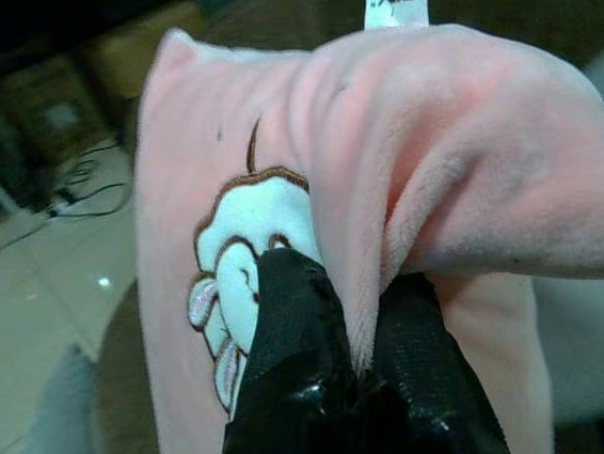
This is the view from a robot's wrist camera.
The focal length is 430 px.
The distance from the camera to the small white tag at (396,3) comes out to 12.1 cm.
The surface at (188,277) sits 16.2 cm from the camera.
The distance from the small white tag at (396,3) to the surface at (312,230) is 7.1 cm.
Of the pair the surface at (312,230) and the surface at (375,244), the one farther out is the surface at (312,230).
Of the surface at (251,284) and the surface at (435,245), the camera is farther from the surface at (251,284).
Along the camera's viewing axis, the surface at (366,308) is 6.5 cm out.
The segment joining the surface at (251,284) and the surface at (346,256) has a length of 6.2 cm.
